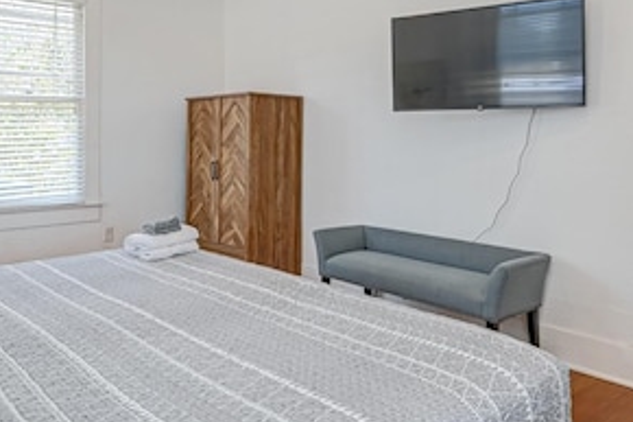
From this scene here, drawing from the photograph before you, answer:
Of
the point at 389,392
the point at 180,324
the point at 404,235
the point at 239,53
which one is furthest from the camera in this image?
the point at 239,53

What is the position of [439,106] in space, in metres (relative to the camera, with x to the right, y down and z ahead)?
(0.69, -0.65, 3.57)

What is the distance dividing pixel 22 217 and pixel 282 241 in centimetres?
191

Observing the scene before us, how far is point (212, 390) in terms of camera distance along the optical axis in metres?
1.46

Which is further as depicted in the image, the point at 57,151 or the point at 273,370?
the point at 57,151

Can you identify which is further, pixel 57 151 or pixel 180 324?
pixel 57 151

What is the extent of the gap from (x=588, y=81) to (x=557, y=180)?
53 centimetres

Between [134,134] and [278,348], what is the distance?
3.17 m

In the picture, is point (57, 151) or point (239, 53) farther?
point (239, 53)

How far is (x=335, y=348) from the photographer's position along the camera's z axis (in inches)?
69.8

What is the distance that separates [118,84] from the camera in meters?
4.29

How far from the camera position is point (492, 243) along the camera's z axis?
3654mm

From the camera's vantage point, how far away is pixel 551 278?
3490mm

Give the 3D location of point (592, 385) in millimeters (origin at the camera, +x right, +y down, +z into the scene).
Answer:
(1275, 795, 3292)

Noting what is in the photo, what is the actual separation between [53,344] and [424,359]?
1.04m

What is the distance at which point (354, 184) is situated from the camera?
4.30 meters

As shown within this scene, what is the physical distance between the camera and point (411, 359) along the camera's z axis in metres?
1.72

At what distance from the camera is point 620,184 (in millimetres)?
3216

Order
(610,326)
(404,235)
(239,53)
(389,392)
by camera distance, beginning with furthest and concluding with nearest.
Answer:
(239,53) > (404,235) > (610,326) > (389,392)

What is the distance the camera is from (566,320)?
348cm

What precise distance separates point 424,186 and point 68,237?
253 cm

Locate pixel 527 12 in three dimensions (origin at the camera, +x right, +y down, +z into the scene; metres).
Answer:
(1.09, -1.08, 3.22)

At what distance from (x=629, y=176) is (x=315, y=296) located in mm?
1837
